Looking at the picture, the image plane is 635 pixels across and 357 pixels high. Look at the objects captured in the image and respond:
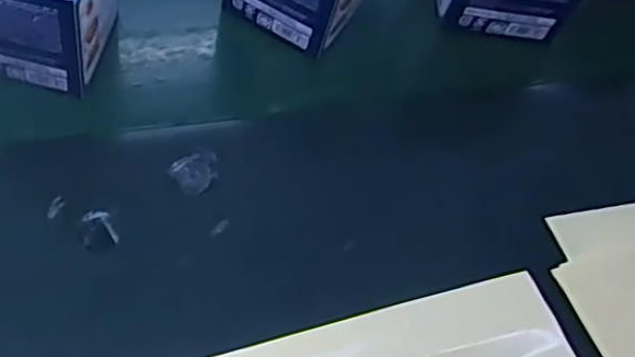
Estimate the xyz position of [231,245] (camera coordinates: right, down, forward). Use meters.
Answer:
(-0.050, 0.038, 0.399)

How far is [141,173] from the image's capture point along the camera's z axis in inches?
16.06

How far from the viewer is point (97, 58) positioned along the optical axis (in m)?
0.431

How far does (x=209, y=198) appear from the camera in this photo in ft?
1.342

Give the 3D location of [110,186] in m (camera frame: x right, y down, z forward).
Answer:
(-0.122, 0.005, 0.398)

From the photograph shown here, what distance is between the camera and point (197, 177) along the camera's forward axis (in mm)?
413

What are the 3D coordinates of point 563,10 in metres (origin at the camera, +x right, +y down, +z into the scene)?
(0.163, -0.116, 0.503)

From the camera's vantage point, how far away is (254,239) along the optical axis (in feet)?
1.327

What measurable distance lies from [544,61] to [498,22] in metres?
0.058

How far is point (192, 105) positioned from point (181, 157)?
2.26 inches

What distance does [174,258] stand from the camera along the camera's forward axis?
0.388 m

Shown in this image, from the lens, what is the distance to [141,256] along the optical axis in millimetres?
385

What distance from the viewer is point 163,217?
397 millimetres

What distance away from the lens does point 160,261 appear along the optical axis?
0.386 m

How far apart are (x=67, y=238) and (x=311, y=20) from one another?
0.685 ft
